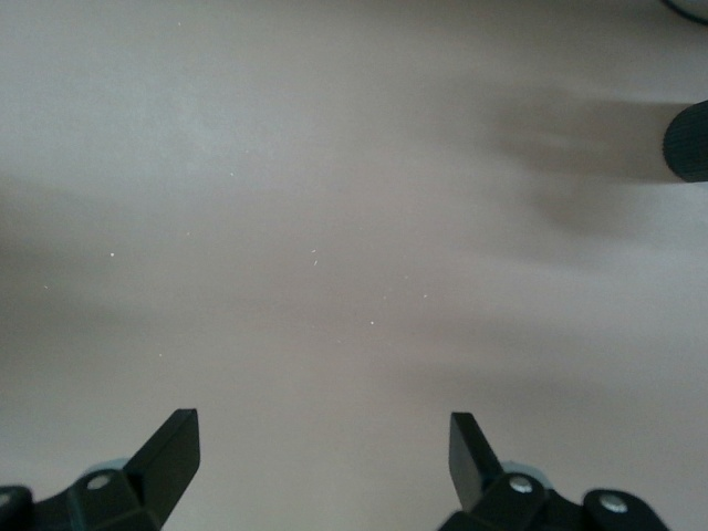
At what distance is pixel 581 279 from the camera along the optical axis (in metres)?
0.554

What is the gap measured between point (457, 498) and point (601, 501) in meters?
0.575

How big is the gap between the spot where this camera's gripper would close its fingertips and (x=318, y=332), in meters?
0.408

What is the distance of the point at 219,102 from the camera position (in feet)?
1.746

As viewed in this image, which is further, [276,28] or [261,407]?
[261,407]

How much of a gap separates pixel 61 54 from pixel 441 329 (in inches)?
23.34

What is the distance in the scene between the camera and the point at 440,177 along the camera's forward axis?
54.0cm

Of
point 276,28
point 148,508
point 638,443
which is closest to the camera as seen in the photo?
point 148,508

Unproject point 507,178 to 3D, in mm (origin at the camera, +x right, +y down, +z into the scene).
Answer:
(190, -112, 539)

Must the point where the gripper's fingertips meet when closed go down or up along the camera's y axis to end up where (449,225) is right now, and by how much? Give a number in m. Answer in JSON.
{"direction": "up", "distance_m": 0.114}

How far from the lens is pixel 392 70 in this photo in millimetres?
525

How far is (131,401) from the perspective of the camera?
0.585m

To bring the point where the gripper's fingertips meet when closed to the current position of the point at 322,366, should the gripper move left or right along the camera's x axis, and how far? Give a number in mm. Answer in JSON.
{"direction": "left", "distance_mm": 35}

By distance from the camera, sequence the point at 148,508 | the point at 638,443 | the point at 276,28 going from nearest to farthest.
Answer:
the point at 148,508, the point at 276,28, the point at 638,443

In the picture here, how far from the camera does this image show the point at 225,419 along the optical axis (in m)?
0.587

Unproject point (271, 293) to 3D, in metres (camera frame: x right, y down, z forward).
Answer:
(-0.112, 0.035, 0.563)

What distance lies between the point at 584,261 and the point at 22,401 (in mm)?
783

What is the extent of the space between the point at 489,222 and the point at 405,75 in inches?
8.32

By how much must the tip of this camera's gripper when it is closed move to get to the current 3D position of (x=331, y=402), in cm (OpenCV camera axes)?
(-2.4, 12.4, 41.7)

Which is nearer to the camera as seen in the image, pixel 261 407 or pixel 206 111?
pixel 206 111

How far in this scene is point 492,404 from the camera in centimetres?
57.8

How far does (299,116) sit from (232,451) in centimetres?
46.0

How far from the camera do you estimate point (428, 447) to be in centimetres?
58.7

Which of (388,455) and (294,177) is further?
(388,455)

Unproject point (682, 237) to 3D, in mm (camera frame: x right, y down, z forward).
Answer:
(419, -39, 546)

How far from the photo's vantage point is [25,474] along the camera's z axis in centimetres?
60.1

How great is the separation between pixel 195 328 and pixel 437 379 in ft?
1.088
